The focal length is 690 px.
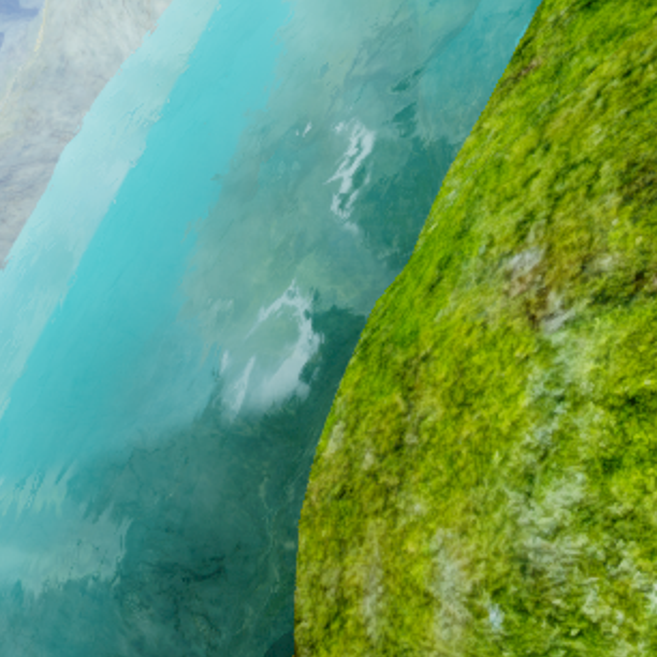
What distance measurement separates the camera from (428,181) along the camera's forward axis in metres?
23.3

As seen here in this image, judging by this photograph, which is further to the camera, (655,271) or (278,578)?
(278,578)

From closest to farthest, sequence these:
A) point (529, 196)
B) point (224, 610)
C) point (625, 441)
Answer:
point (625, 441), point (529, 196), point (224, 610)

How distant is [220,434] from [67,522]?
221 inches

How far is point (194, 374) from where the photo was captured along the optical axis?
25.4 meters

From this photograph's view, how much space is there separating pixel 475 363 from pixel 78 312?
95.0ft

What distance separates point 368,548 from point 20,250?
34018 mm

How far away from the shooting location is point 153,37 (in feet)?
126

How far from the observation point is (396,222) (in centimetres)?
2382

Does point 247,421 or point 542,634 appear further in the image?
point 247,421

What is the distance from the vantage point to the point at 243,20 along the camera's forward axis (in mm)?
35404

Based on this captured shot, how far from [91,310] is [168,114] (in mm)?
12078

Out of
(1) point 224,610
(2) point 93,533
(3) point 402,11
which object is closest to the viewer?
(1) point 224,610

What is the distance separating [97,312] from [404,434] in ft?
93.2

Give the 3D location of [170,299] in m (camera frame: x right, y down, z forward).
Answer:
(-5.63, -0.85, 28.17)

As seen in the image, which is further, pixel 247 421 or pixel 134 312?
pixel 134 312

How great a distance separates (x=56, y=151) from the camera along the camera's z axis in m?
38.3

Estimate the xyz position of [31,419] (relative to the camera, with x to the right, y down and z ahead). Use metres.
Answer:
(-10.21, 3.50, 26.86)

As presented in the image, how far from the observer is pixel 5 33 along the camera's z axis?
2453 inches

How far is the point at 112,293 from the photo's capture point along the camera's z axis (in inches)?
1129

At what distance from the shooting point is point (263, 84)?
3055 cm

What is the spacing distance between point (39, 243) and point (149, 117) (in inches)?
348

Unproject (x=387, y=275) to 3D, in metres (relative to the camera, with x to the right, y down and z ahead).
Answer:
(2.19, -1.69, 24.21)
